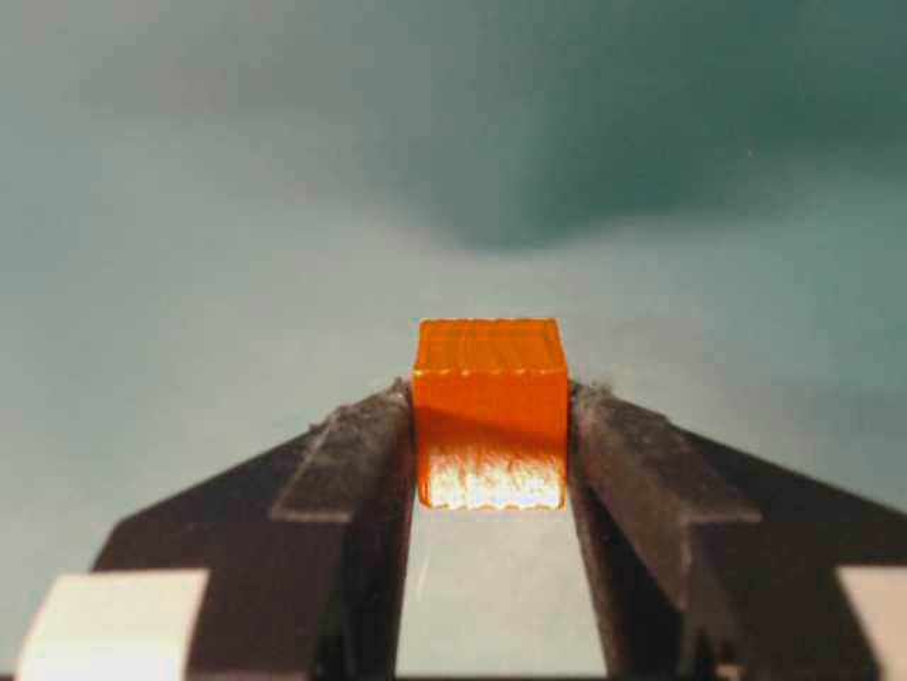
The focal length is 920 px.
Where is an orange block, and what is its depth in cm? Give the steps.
Position in the image: (491, 397)
Endpoints: (490, 319), (490, 508)
Size in pixels = 508 - 319 = 189 px
Real size: about 2.9 cm
Distance = focal length * real size / size in pixels = 920 * 2.9 / 189 = 14.1 cm
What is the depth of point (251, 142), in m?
0.179
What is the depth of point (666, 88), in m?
0.172
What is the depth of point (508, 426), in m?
0.133
